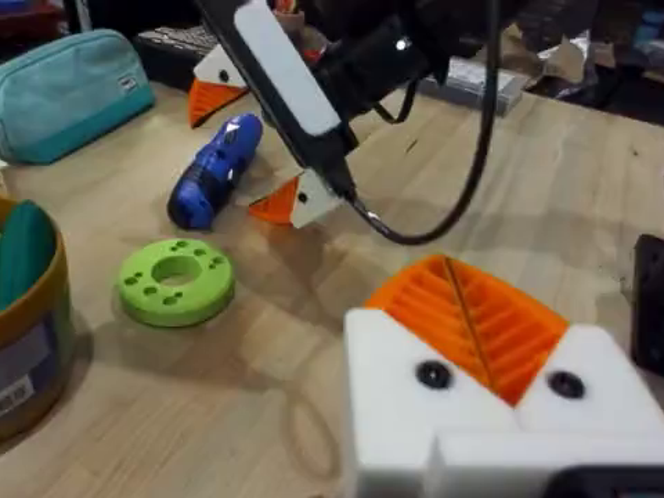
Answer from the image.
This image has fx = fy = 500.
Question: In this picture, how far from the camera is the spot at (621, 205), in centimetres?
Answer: 59.3 centimetres.

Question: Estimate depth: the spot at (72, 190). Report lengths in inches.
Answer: 19.9 inches.

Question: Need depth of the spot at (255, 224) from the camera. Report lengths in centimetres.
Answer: 48.9 centimetres.

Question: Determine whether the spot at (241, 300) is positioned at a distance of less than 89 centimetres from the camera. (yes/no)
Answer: Yes.

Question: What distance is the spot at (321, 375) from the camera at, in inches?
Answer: 13.9 inches.

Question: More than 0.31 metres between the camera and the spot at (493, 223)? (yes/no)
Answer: Yes.

